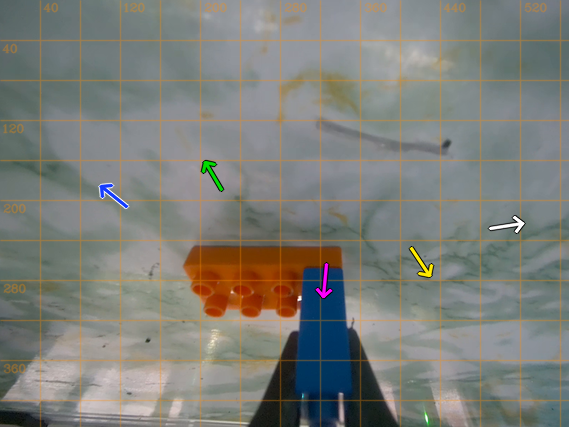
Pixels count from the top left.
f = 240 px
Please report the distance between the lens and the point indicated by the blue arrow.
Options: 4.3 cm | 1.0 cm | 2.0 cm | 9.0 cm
9.0 cm

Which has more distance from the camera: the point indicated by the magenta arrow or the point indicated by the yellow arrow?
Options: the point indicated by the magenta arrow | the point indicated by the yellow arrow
the point indicated by the yellow arrow

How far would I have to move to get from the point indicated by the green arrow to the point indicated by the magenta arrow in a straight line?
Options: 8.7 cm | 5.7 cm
5.7 cm

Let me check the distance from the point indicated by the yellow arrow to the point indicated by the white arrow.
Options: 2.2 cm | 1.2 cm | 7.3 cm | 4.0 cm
4.0 cm

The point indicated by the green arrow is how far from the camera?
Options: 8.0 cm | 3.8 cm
8.0 cm

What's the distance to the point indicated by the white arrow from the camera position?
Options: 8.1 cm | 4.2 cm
8.1 cm

